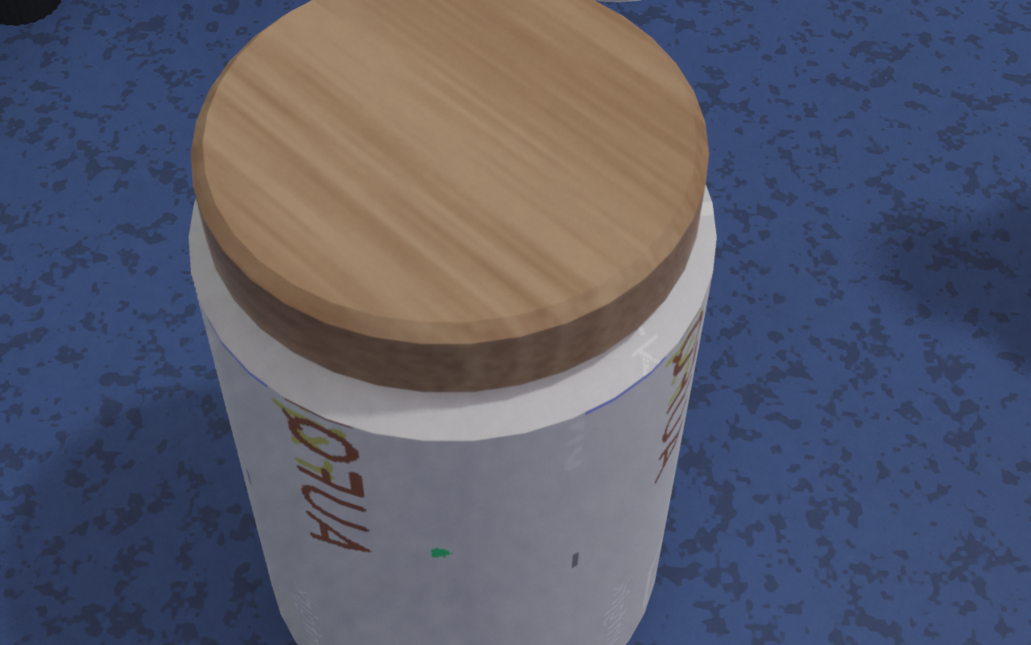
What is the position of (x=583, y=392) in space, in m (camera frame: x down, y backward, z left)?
(0.010, -0.204, -0.009)

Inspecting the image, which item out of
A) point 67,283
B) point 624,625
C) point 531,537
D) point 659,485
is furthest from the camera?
point 67,283

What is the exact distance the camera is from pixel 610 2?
0.42m

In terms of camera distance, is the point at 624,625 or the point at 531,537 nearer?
the point at 531,537

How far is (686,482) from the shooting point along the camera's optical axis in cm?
32.1

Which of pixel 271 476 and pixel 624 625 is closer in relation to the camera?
pixel 271 476

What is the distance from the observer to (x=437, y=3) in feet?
0.74

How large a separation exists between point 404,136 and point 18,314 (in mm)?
174

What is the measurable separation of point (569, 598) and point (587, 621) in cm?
1.4

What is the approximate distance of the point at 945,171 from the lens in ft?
1.24

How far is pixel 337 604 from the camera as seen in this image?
25.3cm

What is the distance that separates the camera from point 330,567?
9.54 inches

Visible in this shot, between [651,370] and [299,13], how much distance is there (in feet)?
0.25

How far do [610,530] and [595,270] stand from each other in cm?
6.1

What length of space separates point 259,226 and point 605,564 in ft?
0.29

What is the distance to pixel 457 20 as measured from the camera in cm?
22.4

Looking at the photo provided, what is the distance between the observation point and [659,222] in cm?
20.0

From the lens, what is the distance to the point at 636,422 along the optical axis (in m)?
0.22

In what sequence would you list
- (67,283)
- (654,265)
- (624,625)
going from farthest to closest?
1. (67,283)
2. (624,625)
3. (654,265)

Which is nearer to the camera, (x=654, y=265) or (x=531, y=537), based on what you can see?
(x=654, y=265)

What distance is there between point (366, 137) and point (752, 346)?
15.9 cm

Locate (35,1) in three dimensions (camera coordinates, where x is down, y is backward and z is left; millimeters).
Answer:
(-89, -405, 133)

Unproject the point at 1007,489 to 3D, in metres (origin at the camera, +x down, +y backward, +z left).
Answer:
(0.037, -0.321, -0.108)
